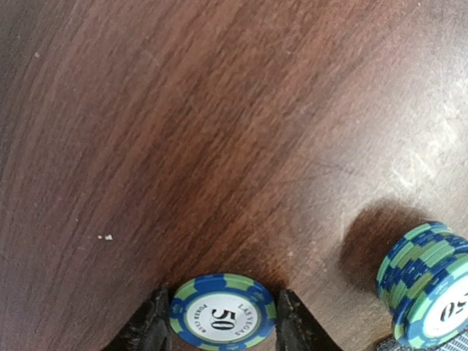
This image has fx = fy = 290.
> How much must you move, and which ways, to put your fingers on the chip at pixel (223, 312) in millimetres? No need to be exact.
Left by 0mm, down by 0mm, back by 3mm.
